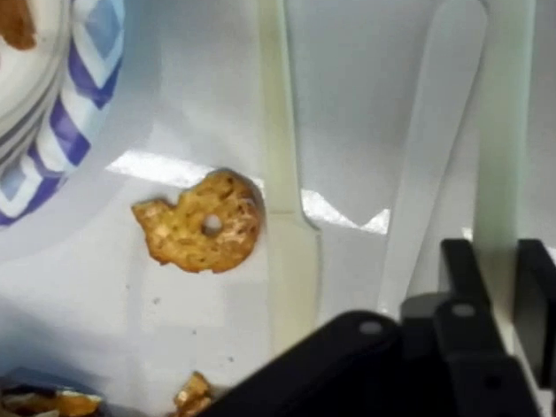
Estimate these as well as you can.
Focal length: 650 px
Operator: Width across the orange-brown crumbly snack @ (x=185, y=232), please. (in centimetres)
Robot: roughly 3.0 cm
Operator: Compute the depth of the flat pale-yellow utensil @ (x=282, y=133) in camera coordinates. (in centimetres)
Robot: It's 20.7 cm away.
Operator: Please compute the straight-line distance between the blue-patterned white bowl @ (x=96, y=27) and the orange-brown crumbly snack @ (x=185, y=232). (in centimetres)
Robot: Just about 7.4 cm.
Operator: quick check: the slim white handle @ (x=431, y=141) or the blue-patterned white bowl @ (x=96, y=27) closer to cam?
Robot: The blue-patterned white bowl, by the look of it.
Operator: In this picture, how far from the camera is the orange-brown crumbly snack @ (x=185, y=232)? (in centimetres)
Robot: The orange-brown crumbly snack @ (x=185, y=232) sits about 21.6 cm away.
